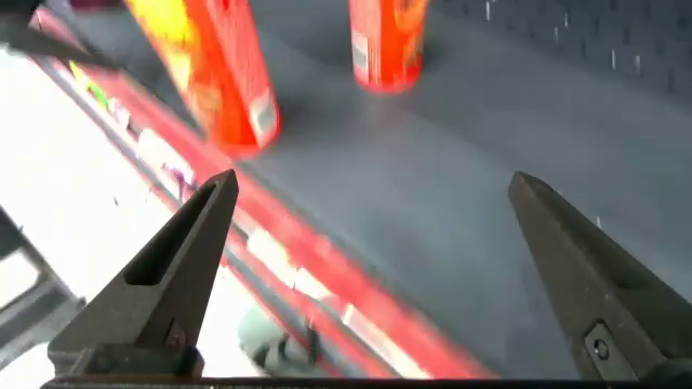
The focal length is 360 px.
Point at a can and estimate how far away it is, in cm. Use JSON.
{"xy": [387, 21], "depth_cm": 28.0}
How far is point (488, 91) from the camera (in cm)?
32.4
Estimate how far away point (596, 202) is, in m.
0.256
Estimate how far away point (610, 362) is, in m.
0.075
